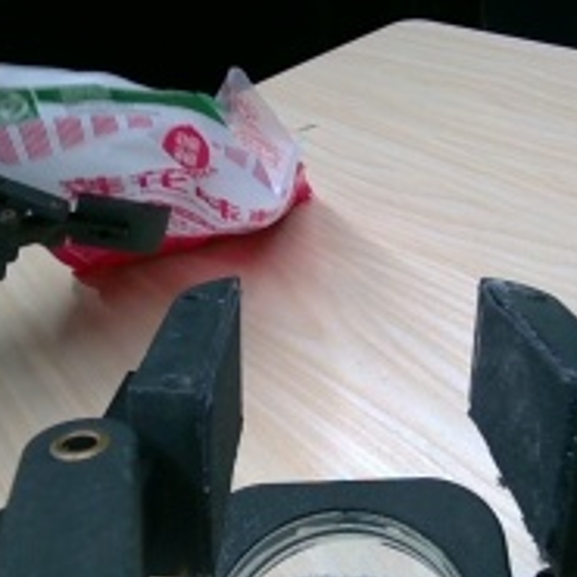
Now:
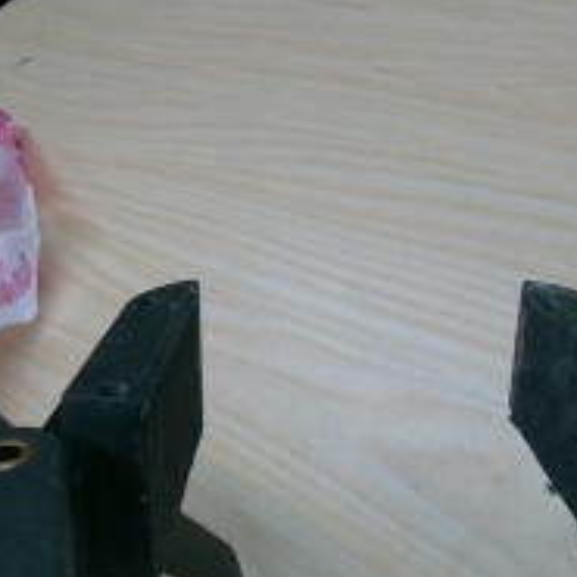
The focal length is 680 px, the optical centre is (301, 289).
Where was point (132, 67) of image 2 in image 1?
[426, 158]
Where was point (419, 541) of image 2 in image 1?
out of view
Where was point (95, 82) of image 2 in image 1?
[386, 164]
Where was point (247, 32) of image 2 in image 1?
[550, 153]
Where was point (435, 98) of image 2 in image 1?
out of view
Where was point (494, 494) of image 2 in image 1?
out of view
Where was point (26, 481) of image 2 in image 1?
on the gripper
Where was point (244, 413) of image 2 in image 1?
out of view
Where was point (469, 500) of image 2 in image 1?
out of view
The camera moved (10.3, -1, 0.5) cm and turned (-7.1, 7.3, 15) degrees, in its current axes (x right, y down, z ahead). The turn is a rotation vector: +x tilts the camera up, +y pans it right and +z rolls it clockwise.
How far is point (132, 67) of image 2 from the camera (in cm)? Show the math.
In image 1: (426, 158)
Lens distortion: small
Without the rotation = (426, 158) rotated by (7.1, -7.3, -15) degrees = (292, 53)
Shift in x = 292 - 132 = 160 px
Pixels from centre = 292 - 301 = -9 px
Depth = (focal length × move right - pixels from centre × move ahead) / shift = (680 × 10.3 - (-9) × 0.5) / 160 = (7004 - (-4.5)) / 160 = 7008.5 / 160 = 43.8 cm
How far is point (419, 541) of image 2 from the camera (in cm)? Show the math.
In image 1: out of view, so can't triangulate
Depth by eye ≈ 19.7 cm
